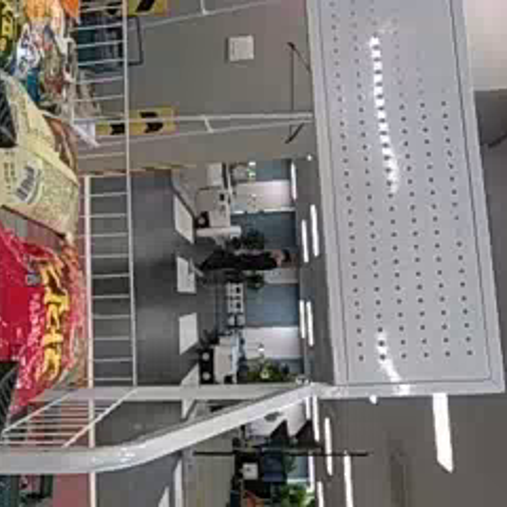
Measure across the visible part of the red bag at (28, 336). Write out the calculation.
True size ≈ 14.2 cm
Endpoints: (28, 243), (28, 402)
Size in the image = 402 − 243 = 159 px
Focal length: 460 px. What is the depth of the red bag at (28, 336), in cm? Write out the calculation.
Distance = focal length × true size ÷ size in the image = 460 × 14.2 ÷ 159 = 41.1 cm
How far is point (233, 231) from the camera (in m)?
9.340
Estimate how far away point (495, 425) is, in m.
2.891
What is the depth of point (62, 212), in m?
0.465
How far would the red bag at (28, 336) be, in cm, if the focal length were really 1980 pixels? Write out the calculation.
Distance = focal length × true size ÷ size in the image = 1980 × 14.2 ÷ 159 = 176.8 cm
